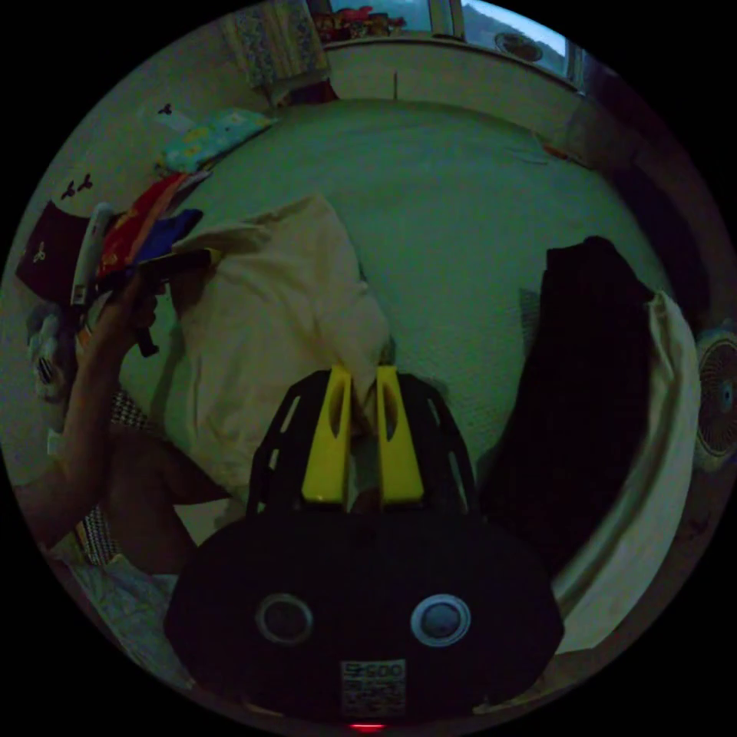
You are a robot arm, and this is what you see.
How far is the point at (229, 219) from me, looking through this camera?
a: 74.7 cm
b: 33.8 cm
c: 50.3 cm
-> c
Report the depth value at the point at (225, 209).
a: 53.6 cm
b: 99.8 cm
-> a
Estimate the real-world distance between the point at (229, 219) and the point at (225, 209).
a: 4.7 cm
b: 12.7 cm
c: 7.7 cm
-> b
